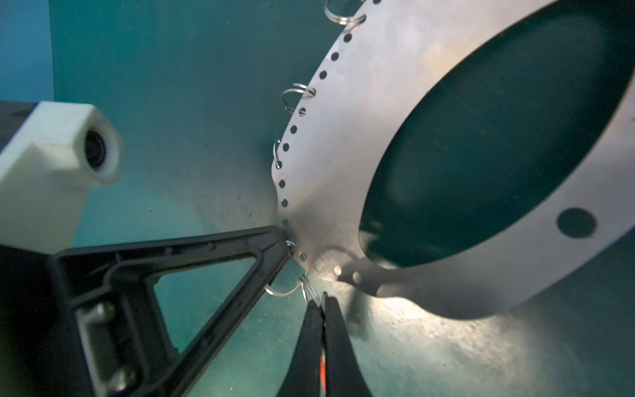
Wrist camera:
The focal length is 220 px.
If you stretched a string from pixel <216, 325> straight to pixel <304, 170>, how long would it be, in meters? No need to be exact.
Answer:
0.07
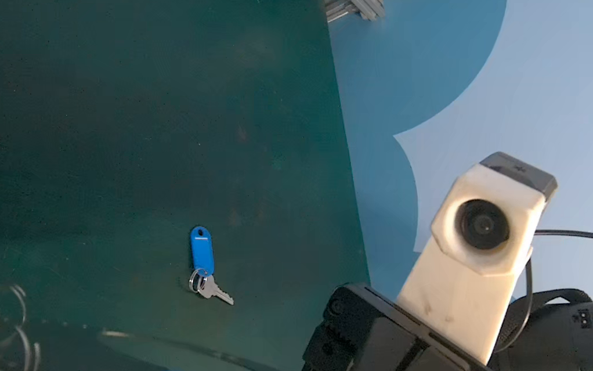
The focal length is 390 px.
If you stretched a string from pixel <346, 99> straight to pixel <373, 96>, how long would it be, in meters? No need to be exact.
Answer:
0.05
